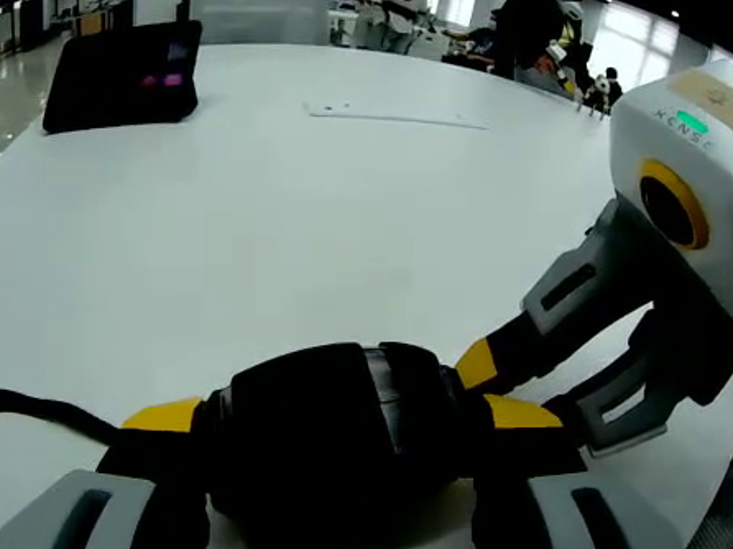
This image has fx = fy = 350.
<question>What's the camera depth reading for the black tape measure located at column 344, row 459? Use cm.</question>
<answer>7.3</answer>
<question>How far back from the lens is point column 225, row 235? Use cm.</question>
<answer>22.8</answer>
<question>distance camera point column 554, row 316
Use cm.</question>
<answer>12.9</answer>
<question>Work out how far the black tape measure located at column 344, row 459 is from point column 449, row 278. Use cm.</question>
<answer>18.3</answer>
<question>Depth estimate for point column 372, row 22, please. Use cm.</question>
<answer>229.5</answer>
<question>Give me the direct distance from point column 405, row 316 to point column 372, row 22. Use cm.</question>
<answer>293.6</answer>
